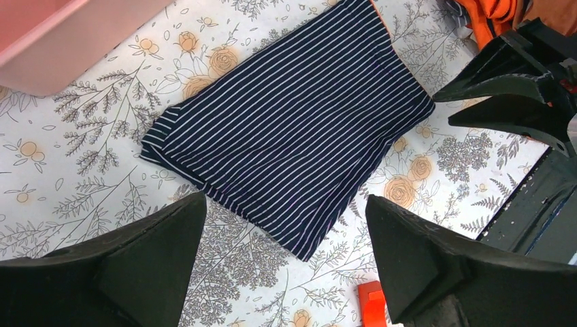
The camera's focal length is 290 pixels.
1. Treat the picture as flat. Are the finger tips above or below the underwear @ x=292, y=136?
below
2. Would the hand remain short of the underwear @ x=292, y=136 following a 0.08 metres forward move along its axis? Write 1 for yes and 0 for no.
1
